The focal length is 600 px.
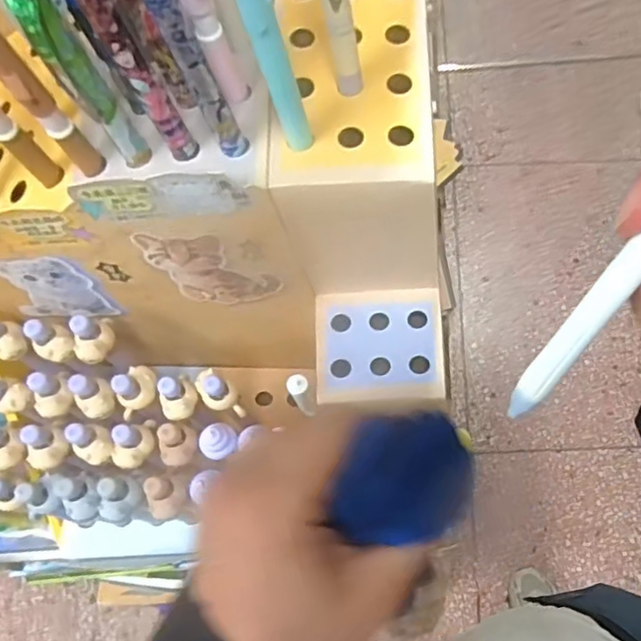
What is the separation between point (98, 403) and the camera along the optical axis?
0.349 m

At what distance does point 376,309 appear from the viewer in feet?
1.143

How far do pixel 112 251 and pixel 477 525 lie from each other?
1.281 m

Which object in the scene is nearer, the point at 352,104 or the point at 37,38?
the point at 37,38

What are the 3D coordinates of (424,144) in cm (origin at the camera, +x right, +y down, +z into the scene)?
(4.9, -7.2, 27.5)

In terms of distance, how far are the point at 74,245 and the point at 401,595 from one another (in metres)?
0.226

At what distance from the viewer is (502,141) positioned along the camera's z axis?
1735mm

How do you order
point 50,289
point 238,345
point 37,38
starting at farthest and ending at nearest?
point 238,345
point 50,289
point 37,38

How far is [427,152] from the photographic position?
272mm

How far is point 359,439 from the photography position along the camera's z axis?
0.697 ft

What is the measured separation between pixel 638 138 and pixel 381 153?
1696 mm

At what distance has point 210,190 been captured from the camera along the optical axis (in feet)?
0.922

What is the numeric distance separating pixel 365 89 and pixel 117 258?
5.71 inches

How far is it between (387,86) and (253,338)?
0.188 meters

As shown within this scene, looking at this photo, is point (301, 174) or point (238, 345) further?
point (238, 345)

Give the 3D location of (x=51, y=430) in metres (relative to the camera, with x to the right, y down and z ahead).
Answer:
(-0.134, 0.063, 0.344)

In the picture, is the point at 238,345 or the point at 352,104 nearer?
the point at 352,104

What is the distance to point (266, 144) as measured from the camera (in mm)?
290

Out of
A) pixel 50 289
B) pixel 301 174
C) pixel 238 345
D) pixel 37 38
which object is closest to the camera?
pixel 37 38

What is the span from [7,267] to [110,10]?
0.524 ft

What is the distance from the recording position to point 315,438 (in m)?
0.219

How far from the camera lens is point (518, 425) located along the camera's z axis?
4.720ft

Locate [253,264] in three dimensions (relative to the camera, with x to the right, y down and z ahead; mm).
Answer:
(-28, -24, 334)
